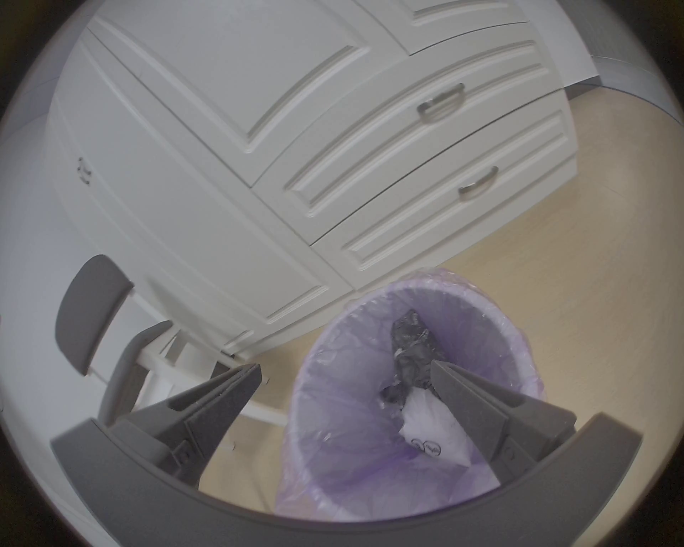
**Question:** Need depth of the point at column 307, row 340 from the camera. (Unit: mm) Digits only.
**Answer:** 653

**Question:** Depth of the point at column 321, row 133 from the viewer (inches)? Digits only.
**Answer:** 11.1

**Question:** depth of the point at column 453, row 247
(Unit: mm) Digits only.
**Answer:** 436

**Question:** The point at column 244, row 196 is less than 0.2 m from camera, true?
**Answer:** No

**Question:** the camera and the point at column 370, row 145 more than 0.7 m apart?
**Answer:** No

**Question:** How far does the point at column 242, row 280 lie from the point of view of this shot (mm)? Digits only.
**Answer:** 504

